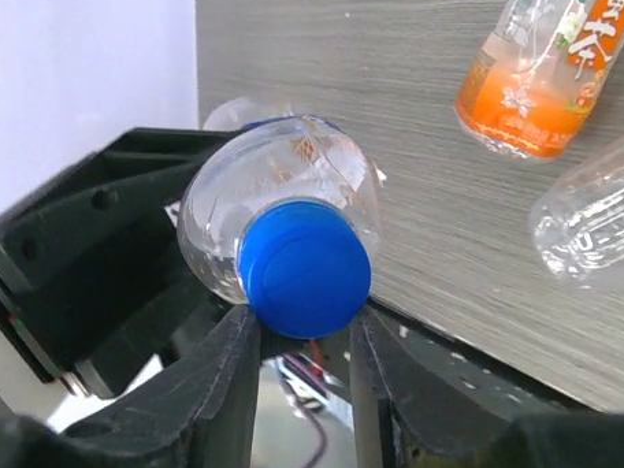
Find the difference in distance from the camera, pixel (429, 122) versus the blue cap near (304, 267).
1. 16.8 cm
2. 46.2 cm
3. 27.9 cm
Answer:
3
What depth would a depth sensor at the camera report for pixel (222, 446)?
1. 8.9 cm
2. 4.1 cm
3. 42.4 cm
4. 19.4 cm
Answer:
1
Please report the distance between the lens and pixel (281, 67).
1. 112.9 cm
2. 54.9 cm
Answer:
2
Compare the depth of pixel (160, 45) and pixel (593, 367); which is closer to the camera?
1. pixel (160, 45)
2. pixel (593, 367)
Answer:
2
